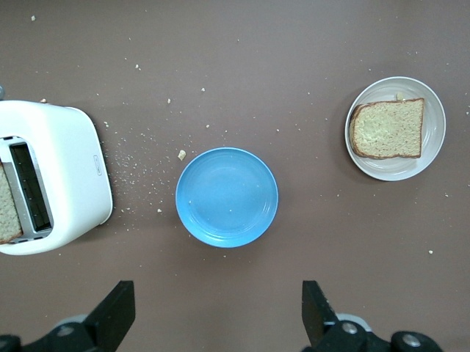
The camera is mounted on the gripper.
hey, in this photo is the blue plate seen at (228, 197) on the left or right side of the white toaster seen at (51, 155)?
right
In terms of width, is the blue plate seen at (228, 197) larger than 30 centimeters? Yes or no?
No
